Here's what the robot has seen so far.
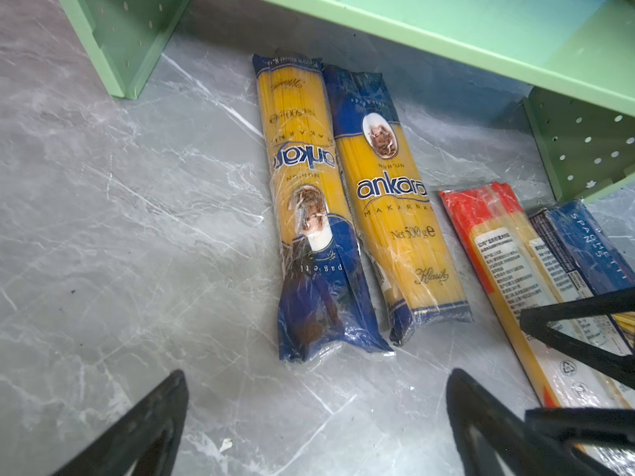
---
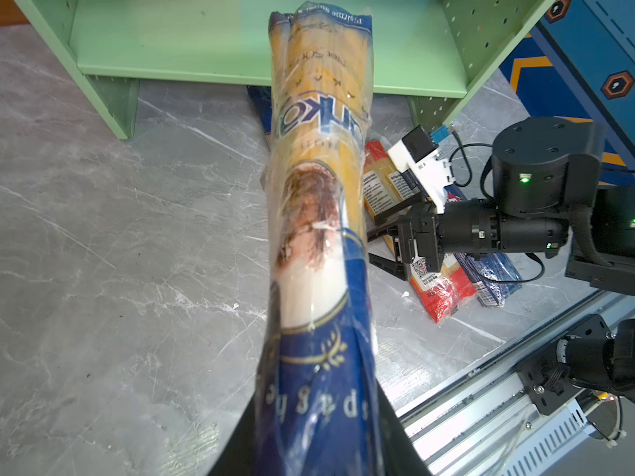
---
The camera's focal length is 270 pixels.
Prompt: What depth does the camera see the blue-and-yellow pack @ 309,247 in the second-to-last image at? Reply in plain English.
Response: Looks like 19.9cm.

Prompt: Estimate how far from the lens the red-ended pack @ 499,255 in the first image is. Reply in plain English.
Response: Somewhere near 24.3cm.

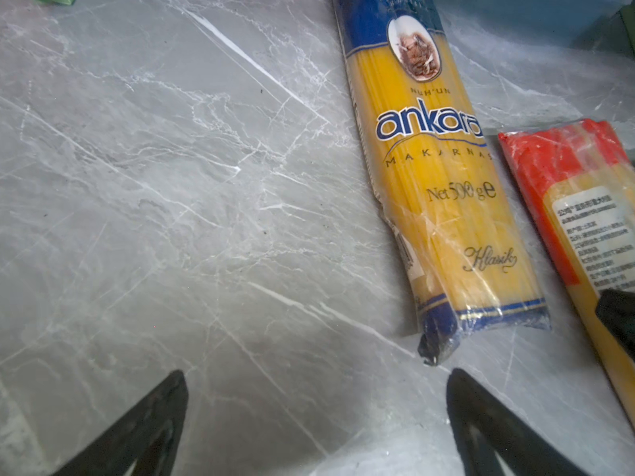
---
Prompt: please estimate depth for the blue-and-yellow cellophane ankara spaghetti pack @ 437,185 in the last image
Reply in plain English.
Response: About 14.3cm.

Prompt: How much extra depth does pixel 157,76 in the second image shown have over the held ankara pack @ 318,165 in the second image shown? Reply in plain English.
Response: 20.6cm.

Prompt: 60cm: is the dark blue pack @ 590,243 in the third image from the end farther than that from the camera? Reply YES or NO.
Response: NO.

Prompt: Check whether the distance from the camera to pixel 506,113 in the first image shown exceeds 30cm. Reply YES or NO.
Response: YES.

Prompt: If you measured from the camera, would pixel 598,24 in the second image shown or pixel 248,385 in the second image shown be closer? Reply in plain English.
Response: Pixel 248,385 in the second image shown, I think.

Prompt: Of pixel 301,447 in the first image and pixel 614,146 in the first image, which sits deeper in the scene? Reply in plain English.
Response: Pixel 614,146 in the first image is further away.

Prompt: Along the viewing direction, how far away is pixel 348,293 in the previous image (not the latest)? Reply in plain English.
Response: About 6.8cm from the camera.

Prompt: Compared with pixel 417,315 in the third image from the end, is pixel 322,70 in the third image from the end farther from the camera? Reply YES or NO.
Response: YES.

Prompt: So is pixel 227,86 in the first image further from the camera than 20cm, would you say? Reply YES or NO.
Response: YES.

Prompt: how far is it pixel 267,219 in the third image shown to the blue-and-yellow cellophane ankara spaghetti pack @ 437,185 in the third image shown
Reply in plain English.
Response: Around 9.7cm, point to point.

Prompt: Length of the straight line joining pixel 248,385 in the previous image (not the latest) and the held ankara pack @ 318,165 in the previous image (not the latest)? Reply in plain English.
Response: It comes to 32.3cm.

